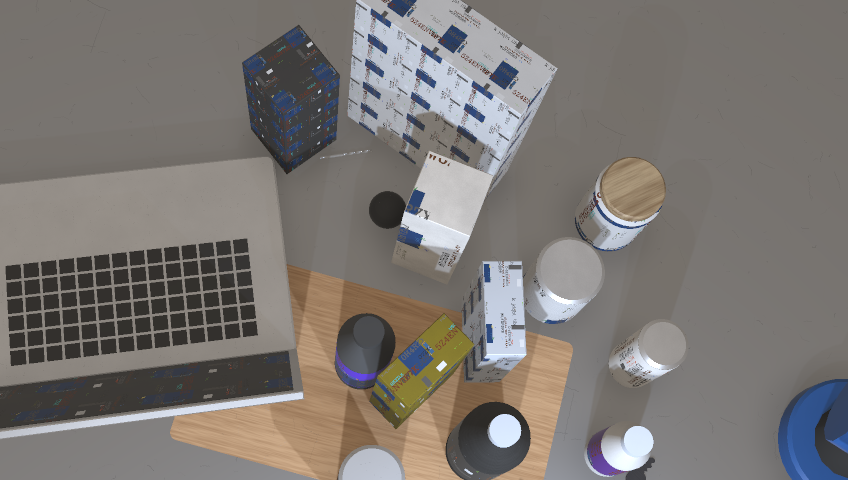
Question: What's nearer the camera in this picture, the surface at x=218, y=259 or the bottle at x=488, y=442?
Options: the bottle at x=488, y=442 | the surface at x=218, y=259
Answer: the bottle at x=488, y=442

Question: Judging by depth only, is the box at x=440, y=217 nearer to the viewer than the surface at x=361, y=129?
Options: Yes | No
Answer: Yes

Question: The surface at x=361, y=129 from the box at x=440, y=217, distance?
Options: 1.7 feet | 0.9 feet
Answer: 0.9 feet

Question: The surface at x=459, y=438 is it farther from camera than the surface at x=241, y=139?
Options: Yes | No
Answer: No

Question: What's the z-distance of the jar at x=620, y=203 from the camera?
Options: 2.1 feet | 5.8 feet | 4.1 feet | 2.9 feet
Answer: 4.1 feet

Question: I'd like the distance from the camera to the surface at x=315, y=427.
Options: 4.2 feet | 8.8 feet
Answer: 4.2 feet

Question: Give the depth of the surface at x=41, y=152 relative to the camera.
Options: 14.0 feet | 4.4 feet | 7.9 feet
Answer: 4.4 feet

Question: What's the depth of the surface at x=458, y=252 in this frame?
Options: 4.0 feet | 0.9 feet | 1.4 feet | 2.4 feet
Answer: 4.0 feet

